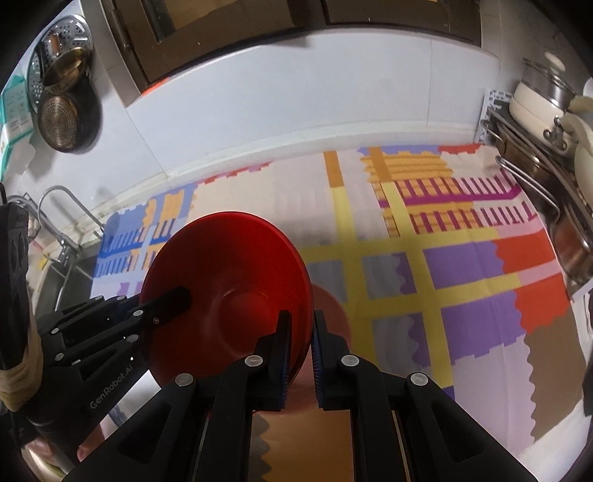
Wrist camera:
If I'm looking through this camera, how far away is the surface at column 377, row 122? Answer: Its depth is about 371 mm.
How much distance separates the camera from the surface at column 484, row 200? Answer: 295 mm from the camera.
Can you tell how far the surface at column 214, row 153 is from the camera? Answer: Depth: 416 mm.
In this picture, how far from the camera is the surface at column 281, row 343? Answer: The camera is 92 mm from the surface at column 281, row 343.
i need the depth for the surface at column 271, row 214 Answer: Estimated at 361 mm.
Distance from camera to the surface at column 169, row 367: does it exceed 50 mm? Answer: Yes.
Compute the depth of the surface at column 354, row 306 in camera coordinates. Answer: About 256 mm from the camera.
